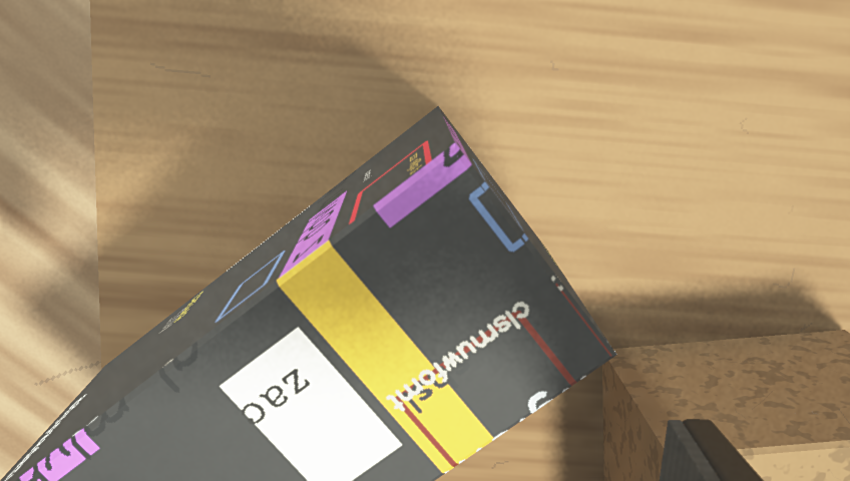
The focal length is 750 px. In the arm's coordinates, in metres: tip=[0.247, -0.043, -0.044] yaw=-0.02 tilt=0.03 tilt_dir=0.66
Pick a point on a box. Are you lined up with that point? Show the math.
Box: at (344, 341)
Where the gripper would land: (335, 411)
Gap right in the image ≈ 0.001 m
Gap up in the image ≈ 0.011 m
Image right, in the arm's axes = (cos(yaw), sin(yaw)) = (cos(-0.02), sin(-0.02)) = (1.000, -0.020)
Image up, in the arm's axes = (-sin(yaw), cos(yaw)) = (0.020, 1.000)
Move = gap right × image right + gap up × image up = 0.001 × (1.000, -0.020) + 0.011 × (0.020, 1.000) = (0.001, 0.011) m
Goal = tip + move = (0.247, -0.043) + (0.001, 0.011) = (0.248, -0.032) m
Distance to move = √(0.001² + 0.011²) = 0.011 m
Lined up (within 0.02 m)? 0.011 < 0.02, so yes
